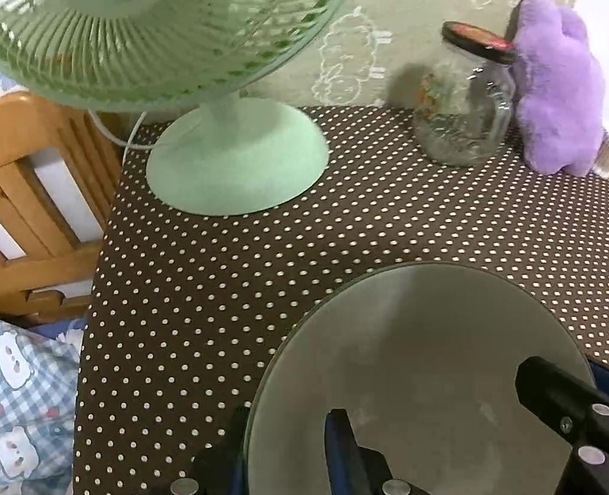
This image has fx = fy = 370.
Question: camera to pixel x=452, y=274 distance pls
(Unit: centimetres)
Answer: 11.7 cm

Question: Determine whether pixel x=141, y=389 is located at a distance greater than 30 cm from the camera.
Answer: no

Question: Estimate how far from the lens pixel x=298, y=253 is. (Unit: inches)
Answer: 10.6 in

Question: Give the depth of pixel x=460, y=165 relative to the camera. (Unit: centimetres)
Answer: 34.0 cm

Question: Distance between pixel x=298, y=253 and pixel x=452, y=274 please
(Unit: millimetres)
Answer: 161 mm

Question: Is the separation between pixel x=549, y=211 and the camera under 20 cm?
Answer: no

